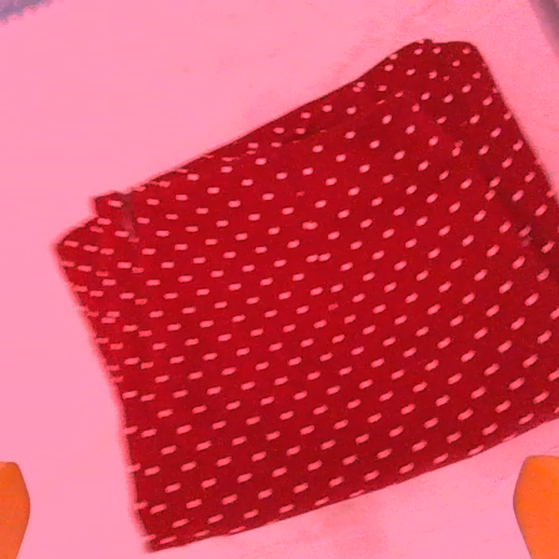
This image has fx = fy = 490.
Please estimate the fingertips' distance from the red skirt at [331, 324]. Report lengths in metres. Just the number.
0.163
